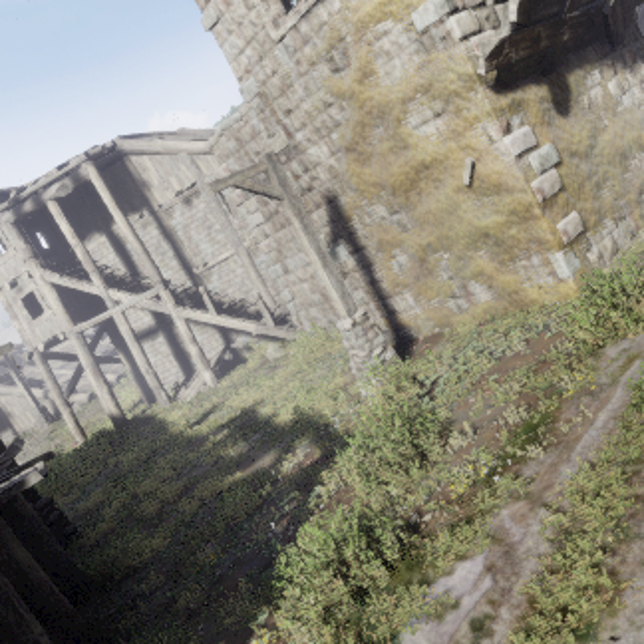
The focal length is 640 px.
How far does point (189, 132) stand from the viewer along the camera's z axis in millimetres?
30025

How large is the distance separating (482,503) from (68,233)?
2269 cm

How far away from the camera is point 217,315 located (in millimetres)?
24598

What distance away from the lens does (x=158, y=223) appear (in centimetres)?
2688

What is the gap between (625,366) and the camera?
295 inches

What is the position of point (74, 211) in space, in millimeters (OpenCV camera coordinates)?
(-10185, -4710, 27896)

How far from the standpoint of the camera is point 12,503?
11718 mm

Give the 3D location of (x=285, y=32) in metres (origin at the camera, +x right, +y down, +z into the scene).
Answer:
(-0.68, -5.73, 12.46)

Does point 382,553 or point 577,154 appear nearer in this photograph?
point 382,553

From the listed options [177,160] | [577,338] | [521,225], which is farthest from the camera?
[177,160]

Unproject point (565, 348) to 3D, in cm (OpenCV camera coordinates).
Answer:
(367, 39, 921)

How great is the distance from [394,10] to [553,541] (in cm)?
867

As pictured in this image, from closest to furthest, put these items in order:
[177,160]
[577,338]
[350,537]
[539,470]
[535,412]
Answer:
1. [539,470]
2. [350,537]
3. [535,412]
4. [577,338]
5. [177,160]

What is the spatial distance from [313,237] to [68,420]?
64.8 feet

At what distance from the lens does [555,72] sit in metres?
11.0

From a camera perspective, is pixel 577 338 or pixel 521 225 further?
pixel 521 225

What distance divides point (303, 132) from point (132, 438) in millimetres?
14313

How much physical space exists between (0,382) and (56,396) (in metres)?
13.5

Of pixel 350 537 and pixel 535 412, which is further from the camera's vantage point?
pixel 535 412

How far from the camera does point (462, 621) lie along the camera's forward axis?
17.7ft

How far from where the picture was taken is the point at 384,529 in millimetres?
7958

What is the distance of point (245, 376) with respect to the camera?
77.4 ft

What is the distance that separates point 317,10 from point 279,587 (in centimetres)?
973
